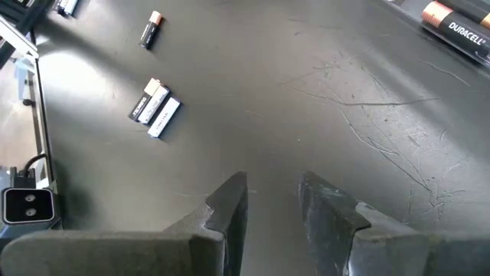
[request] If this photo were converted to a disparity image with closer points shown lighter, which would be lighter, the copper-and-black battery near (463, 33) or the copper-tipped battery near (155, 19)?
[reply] the copper-and-black battery
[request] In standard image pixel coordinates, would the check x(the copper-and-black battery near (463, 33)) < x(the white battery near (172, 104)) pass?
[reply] no
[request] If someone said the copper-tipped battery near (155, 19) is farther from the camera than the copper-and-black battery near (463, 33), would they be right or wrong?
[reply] right
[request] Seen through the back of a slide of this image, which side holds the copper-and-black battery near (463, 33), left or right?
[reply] left
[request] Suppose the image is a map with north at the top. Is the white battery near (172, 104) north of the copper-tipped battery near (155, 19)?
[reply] no
